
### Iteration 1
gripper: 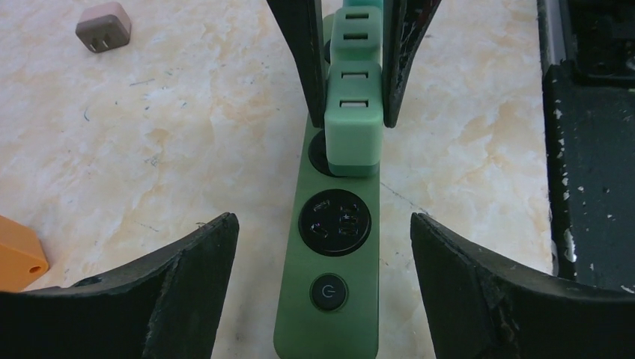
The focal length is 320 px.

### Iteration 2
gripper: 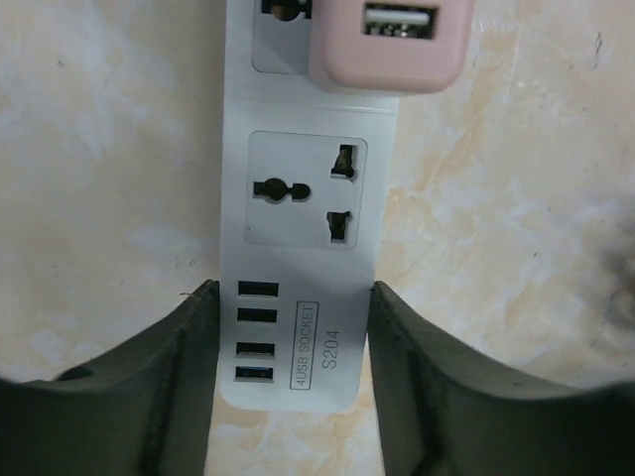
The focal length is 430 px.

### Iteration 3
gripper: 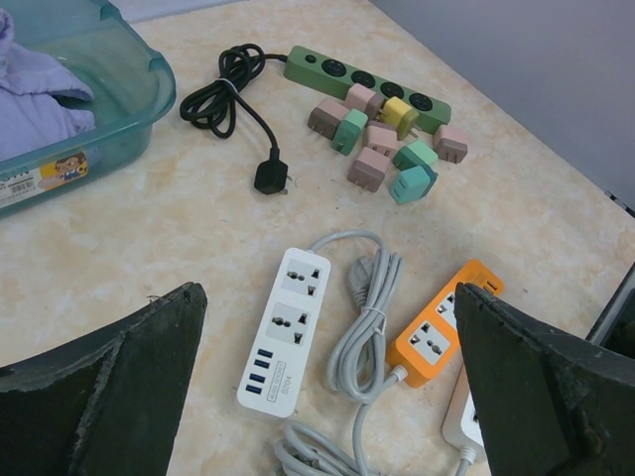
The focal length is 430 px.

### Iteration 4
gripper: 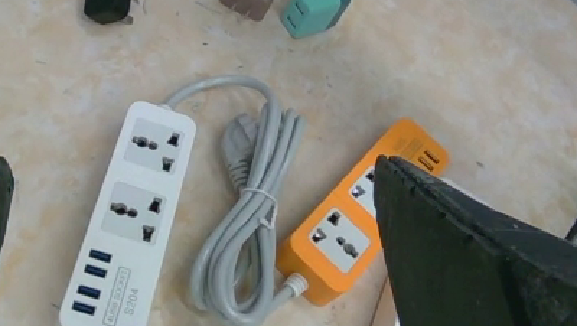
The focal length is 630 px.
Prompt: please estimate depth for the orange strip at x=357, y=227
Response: 17.2 inches

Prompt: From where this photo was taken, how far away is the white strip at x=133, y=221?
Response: 14.8 inches

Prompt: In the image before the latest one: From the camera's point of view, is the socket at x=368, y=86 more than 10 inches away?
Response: yes

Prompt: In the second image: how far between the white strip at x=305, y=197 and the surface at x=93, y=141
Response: 3.2 inches

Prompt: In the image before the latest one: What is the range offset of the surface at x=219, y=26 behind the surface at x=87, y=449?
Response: 22.5 inches

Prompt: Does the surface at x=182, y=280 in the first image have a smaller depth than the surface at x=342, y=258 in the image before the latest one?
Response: yes

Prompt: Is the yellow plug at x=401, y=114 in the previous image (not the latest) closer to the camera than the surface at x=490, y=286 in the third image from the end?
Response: no

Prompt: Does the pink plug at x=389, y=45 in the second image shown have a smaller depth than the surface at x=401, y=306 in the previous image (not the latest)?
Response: yes

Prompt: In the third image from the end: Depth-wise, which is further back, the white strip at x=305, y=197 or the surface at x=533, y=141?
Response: the surface at x=533, y=141

